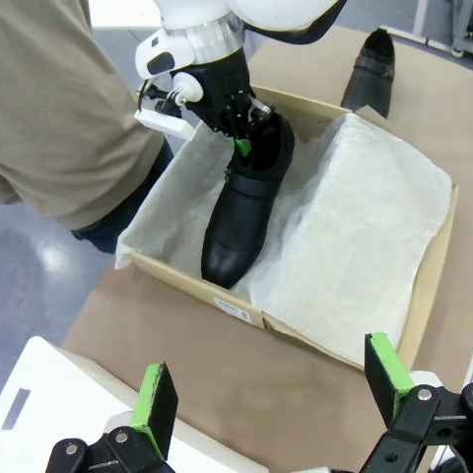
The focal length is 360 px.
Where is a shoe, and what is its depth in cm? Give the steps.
Position in the image: (239, 219)
Endpoints: (222, 191), (271, 208)
Apparent span = √((271 − 222)² + (208 − 191)²) = 52 px
Physical span ≈ 7.0 cm
Depth = focal length × physical span / apparent span = 360 × 7.0 / 52 = 48.5 cm
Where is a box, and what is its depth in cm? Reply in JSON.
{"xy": [309, 117], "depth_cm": 53.0}
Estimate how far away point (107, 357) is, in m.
0.52
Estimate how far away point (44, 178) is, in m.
0.50
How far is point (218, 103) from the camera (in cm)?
37.3
